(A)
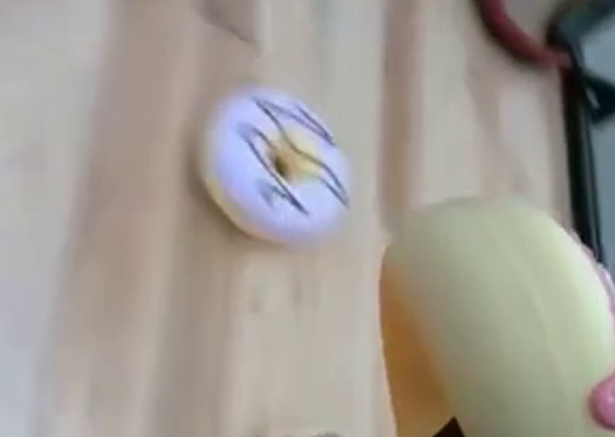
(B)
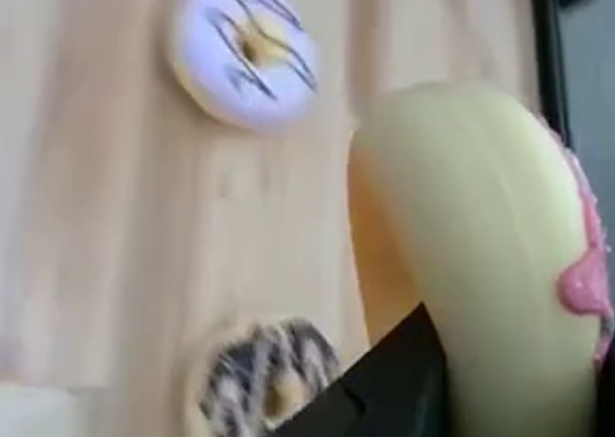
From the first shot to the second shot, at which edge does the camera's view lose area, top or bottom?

Top

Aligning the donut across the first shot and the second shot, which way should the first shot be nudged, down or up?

Up

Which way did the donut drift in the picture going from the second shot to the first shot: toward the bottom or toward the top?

Toward the bottom

